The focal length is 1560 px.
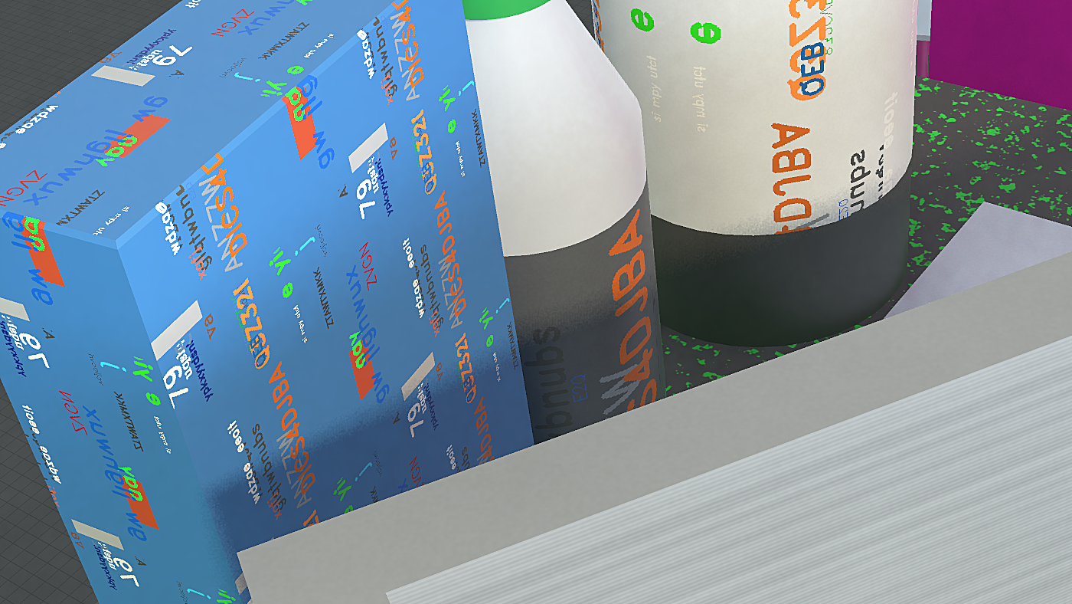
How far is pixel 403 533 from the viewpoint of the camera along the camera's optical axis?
17.1cm

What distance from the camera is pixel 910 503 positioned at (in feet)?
0.624

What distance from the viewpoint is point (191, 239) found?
0.731 ft

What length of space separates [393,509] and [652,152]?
0.853ft

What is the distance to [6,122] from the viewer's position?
2506 mm

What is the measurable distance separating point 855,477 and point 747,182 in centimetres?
23.6

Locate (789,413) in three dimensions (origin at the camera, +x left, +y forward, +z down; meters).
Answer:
(-0.029, 0.179, 0.013)

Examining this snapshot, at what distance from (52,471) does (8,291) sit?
0.041 m

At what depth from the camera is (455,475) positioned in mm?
178

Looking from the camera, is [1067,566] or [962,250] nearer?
[1067,566]

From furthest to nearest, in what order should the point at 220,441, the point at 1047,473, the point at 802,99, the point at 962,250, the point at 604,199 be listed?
the point at 962,250, the point at 802,99, the point at 604,199, the point at 220,441, the point at 1047,473

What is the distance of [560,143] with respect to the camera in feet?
1.077

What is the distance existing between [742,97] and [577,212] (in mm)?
82

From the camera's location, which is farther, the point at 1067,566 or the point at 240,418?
the point at 240,418

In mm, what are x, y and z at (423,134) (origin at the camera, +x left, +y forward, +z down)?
(20, 271, -29)

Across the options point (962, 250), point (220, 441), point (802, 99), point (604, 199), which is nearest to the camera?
point (220, 441)

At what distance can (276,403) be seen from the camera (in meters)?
0.250

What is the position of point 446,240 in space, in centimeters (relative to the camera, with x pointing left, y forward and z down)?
(1.6, 28.6, -1.1)

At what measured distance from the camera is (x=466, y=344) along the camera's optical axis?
0.301 m

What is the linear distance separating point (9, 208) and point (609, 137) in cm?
14.7

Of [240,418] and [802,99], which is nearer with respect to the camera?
[240,418]

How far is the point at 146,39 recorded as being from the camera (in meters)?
0.255

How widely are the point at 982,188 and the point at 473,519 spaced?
0.361m
